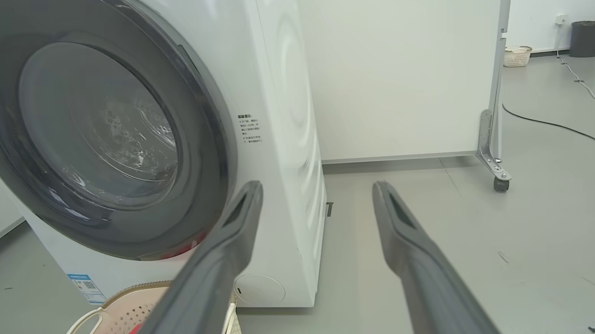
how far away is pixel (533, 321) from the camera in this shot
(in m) 0.42 m.
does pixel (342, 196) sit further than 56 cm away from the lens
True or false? True
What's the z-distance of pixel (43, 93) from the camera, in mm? The camera is 460 mm from pixel (43, 93).
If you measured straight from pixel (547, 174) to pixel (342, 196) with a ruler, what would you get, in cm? About 60 cm, straight-line.
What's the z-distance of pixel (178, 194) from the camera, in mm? About 476 mm.
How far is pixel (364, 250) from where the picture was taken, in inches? I'd estimate 30 in.
